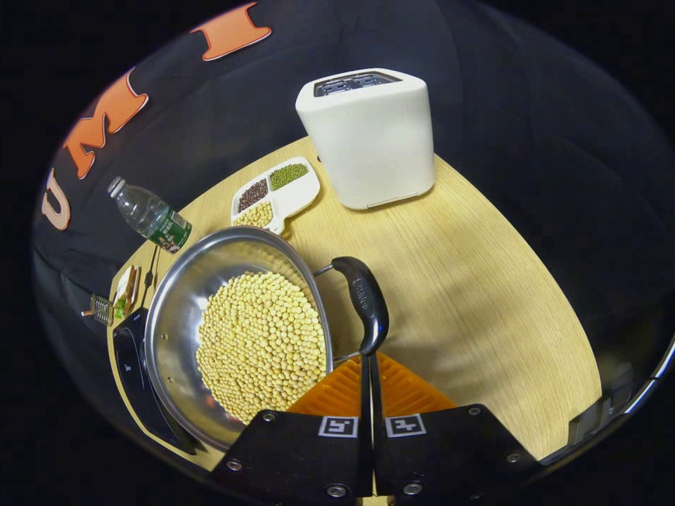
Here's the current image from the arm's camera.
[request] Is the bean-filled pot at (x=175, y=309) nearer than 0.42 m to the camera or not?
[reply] Yep
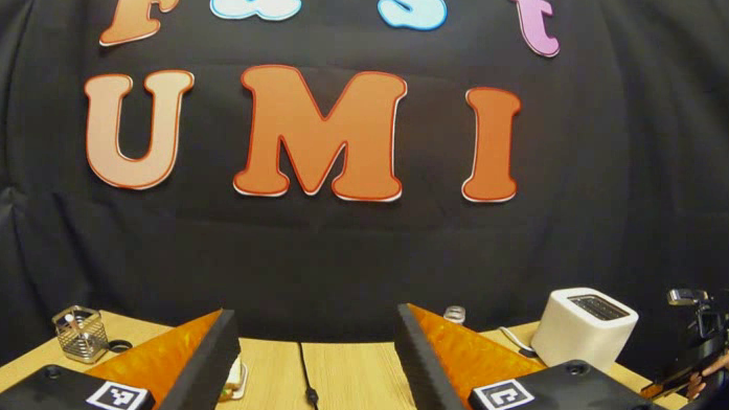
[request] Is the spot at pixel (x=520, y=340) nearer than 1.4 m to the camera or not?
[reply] Yep
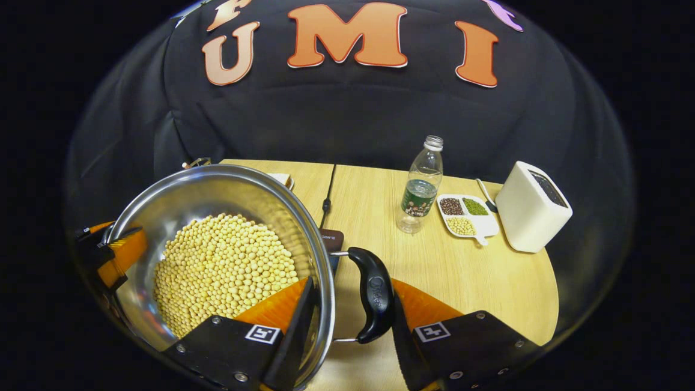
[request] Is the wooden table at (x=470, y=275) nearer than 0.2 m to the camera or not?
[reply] Nope
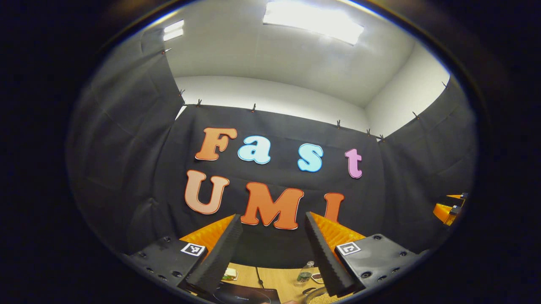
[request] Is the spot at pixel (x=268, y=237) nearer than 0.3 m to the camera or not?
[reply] Nope
